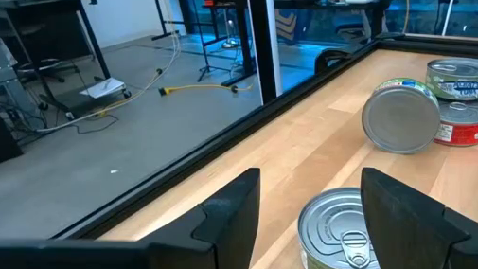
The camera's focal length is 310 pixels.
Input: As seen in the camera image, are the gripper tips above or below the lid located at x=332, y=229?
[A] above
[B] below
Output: [A] above
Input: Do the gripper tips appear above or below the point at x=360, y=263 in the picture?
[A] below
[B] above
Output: [B] above
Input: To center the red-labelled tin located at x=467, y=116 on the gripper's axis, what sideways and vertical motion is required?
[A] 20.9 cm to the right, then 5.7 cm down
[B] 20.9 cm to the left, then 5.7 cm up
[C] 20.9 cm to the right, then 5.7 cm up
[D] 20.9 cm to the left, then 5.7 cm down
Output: [A] 20.9 cm to the right, then 5.7 cm down
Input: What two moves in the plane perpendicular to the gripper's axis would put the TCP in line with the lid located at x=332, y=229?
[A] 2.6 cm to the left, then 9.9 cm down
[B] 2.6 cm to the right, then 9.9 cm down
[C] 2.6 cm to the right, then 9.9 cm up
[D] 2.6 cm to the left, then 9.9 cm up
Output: [B] 2.6 cm to the right, then 9.9 cm down
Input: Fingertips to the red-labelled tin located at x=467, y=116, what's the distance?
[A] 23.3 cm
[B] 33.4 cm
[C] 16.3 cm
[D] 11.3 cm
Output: [B] 33.4 cm
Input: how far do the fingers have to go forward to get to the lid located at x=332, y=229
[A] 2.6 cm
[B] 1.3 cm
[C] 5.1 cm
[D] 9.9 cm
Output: [D] 9.9 cm
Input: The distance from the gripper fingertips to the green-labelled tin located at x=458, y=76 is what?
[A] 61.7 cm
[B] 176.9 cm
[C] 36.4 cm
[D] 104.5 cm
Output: [C] 36.4 cm
